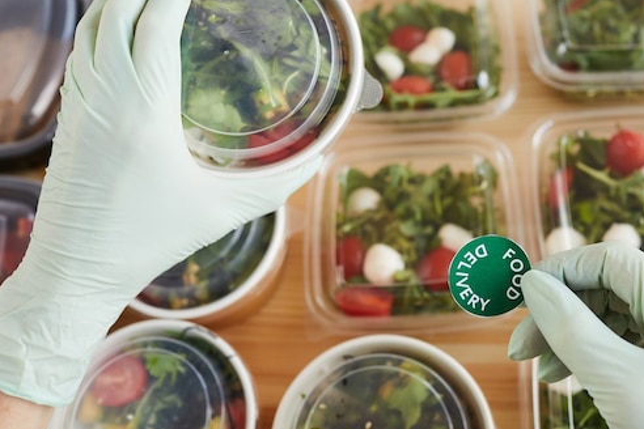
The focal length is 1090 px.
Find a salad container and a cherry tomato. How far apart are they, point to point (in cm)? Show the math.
Salad container: at (268, 60), depth ≈ 64.6 cm
Cherry tomato: at (121, 382), depth ≈ 76.0 cm
Difference across the image ≈ 24.3 cm
Depth difference = 76.0 − 64.6 = 11.4 cm
Total distance = √(difference across the image² + depth difference²) = √(24.3² + 11.4²) = 26.8 cm
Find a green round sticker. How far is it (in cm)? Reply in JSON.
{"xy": [488, 275], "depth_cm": 66.7}
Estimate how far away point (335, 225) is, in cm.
84.7
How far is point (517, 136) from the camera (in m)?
0.886
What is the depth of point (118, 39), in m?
0.645
